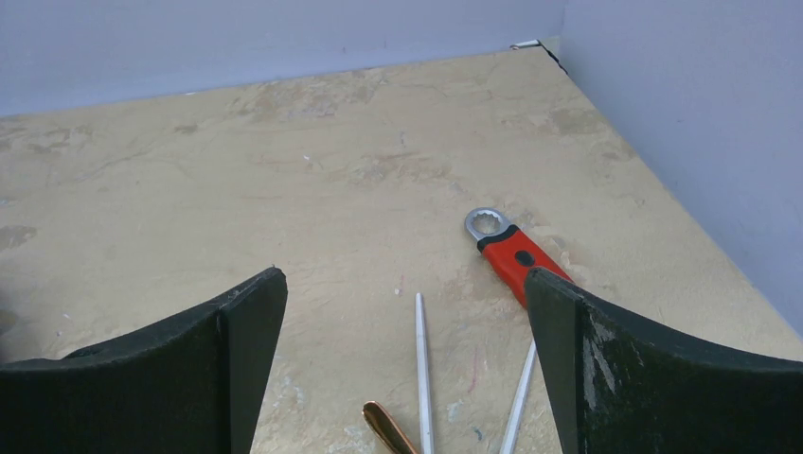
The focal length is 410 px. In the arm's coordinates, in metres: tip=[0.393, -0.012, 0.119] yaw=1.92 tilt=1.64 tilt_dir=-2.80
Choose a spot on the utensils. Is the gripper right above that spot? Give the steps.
Utensils: at (421, 369)
Going straight down, the gripper lands at: (416, 392)
Offset right in the image ~ 0.003 m
Offset up in the image ~ 0.013 m
Image right, in the arm's axes = (cos(yaw), sin(yaw)) = (cos(1.92), sin(1.92)) = (-0.342, 0.940)
Image up, in the arm's axes = (-sin(yaw), cos(yaw)) = (-0.940, -0.342)
Move = offset right * image right + offset up * image up = 0.003 * (-0.342, 0.940) + 0.013 * (-0.940, -0.342) = (-0.013, -0.002) m
New position = tip + move = (0.393, -0.012) + (-0.013, -0.002) = (0.380, -0.014) m
Length of the move = sqrt((-0.013)**2 + (-0.002)**2) = 0.013 m
Lined up (within 0.02 m)? 0.013 < 0.02, so yes
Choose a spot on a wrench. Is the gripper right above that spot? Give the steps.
Wrench: at (507, 251)
Going straight down, the gripper lands at: (416, 392)
Offset right in the image ~ 0.062 m
Offset up in the image ~ 0.087 m
Image right, in the arm's axes = (cos(yaw), sin(yaw)) = (cos(1.92), sin(1.92)) = (-0.342, 0.940)
Image up, in the arm's axes = (-sin(yaw), cos(yaw)) = (-0.940, -0.342)
Move = offset right * image right + offset up * image up = 0.062 * (-0.342, 0.940) + 0.087 * (-0.940, -0.342) = (-0.103, 0.029) m
New position = tip + move = (0.393, -0.012) + (-0.103, 0.029) = (0.290, 0.017) m
Length of the move = sqrt((-0.103)**2 + 0.029**2) = 0.107 m
Lined up (within 0.02 m)? 0.107 >= 0.02, so no
